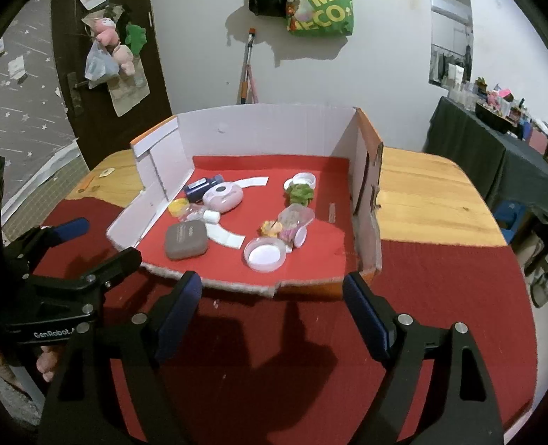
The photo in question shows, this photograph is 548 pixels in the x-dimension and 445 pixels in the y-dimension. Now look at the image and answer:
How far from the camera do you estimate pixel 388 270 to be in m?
0.197

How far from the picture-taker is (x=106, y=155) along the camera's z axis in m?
0.933

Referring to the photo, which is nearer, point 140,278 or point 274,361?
point 274,361

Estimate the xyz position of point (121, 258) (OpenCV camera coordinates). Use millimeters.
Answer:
(-103, 25, 119)

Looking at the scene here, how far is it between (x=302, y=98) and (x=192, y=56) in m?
0.804

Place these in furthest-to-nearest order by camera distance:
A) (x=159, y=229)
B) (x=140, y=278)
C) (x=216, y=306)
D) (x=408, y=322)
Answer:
(x=159, y=229) → (x=140, y=278) → (x=216, y=306) → (x=408, y=322)

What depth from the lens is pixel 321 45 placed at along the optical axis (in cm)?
85.8

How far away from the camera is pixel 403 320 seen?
2.73 inches

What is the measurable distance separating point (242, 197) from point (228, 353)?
0.188 metres

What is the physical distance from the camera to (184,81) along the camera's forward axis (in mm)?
1200

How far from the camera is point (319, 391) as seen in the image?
127mm

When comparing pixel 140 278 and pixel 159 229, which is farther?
pixel 159 229

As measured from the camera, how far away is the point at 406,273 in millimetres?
191

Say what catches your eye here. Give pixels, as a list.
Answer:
- crumpled clear bag [294,217]

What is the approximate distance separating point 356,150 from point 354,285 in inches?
9.31

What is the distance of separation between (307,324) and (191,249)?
0.134m

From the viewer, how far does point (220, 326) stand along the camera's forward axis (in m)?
0.173

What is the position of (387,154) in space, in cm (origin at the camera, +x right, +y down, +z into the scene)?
(22.3, -13.2, 37.1)
